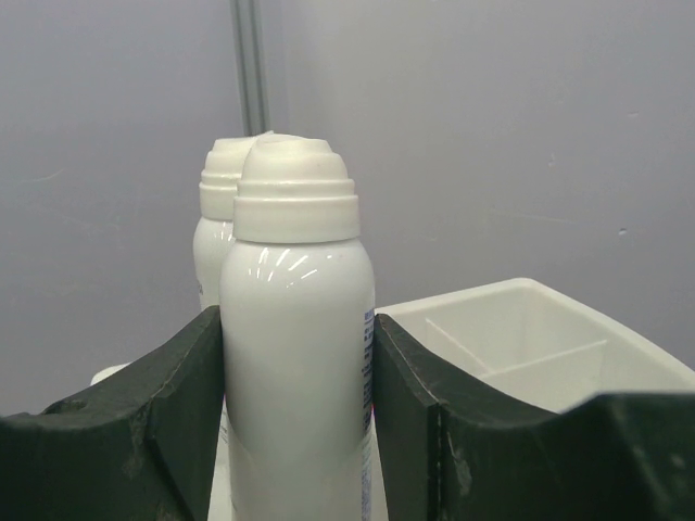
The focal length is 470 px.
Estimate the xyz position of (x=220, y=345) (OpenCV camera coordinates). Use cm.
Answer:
(-3.4, 2.3, 12.1)

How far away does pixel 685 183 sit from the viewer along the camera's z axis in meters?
0.405

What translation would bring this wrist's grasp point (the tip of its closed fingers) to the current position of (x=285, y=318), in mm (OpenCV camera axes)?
(1, -6, -39)

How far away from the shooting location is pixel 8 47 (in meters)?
0.456

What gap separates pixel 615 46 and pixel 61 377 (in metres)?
0.689

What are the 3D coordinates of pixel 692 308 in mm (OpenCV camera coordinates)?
(295, 42, 427)

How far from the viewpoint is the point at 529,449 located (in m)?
0.047

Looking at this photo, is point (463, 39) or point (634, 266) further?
point (463, 39)

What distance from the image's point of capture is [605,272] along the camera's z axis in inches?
18.22

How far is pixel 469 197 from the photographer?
1.736ft

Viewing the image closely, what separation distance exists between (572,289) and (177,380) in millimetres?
476

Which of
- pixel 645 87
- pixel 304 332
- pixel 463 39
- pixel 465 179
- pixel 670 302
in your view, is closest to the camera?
pixel 304 332

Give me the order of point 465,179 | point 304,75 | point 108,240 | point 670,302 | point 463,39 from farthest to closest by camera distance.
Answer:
point 304,75, point 108,240, point 465,179, point 463,39, point 670,302

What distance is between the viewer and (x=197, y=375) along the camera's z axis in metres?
0.098

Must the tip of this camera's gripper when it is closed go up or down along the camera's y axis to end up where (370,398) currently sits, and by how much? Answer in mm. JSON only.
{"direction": "down", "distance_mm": 18}

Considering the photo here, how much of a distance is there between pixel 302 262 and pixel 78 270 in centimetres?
55.1

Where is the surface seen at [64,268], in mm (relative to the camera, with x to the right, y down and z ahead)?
(-345, 10, 542)

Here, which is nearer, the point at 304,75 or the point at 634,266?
the point at 634,266

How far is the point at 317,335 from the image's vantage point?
112mm

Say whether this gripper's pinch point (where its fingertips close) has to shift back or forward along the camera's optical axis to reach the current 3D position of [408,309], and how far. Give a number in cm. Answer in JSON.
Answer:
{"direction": "forward", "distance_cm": 9.9}

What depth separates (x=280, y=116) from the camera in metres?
0.680

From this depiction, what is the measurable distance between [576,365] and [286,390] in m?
0.162

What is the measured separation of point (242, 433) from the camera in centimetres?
12.1

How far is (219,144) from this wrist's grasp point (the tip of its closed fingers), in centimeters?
6.6

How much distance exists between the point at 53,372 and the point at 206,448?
56.9 centimetres

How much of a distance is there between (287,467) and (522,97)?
1.459 feet
